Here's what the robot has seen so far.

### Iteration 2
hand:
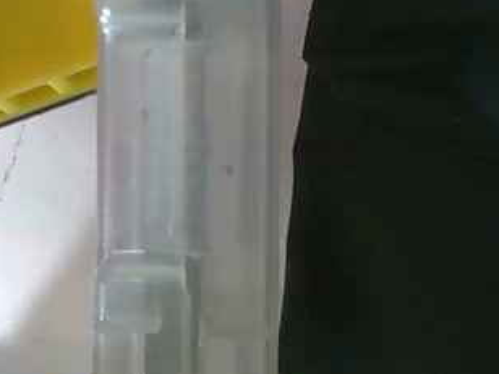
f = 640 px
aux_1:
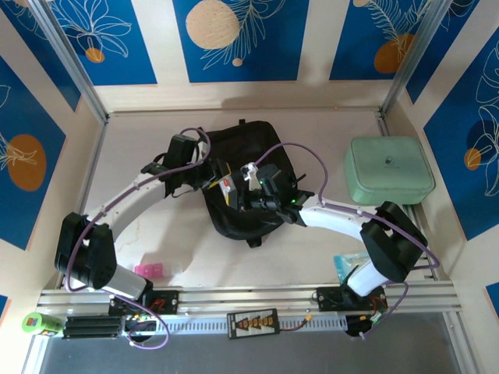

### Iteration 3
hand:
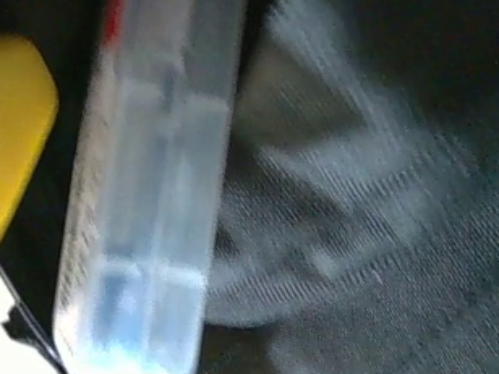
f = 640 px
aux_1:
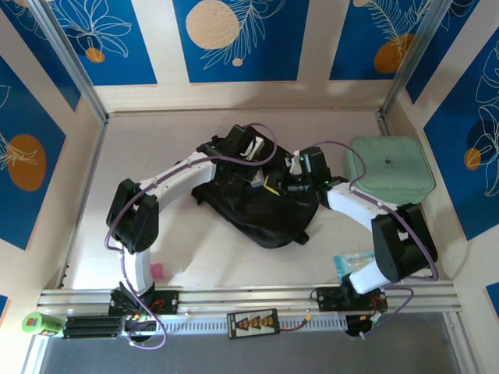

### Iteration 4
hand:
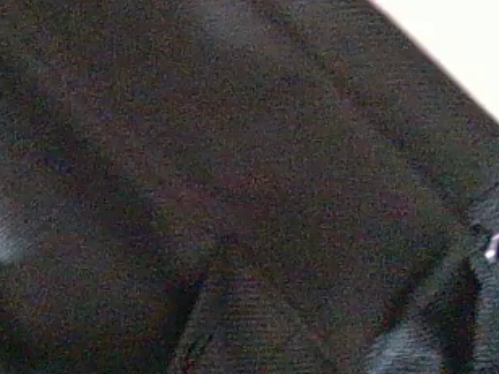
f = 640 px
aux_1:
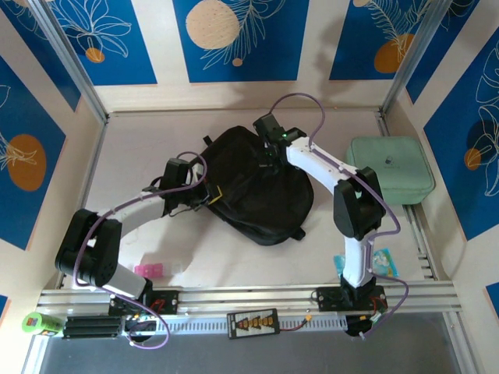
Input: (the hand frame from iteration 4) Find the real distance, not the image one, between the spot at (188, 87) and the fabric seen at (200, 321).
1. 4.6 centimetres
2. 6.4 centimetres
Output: 1
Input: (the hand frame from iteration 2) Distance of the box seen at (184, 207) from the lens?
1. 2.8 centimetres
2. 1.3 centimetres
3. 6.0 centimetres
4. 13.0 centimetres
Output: 3
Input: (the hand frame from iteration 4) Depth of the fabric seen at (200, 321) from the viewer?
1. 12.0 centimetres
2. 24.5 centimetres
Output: 1
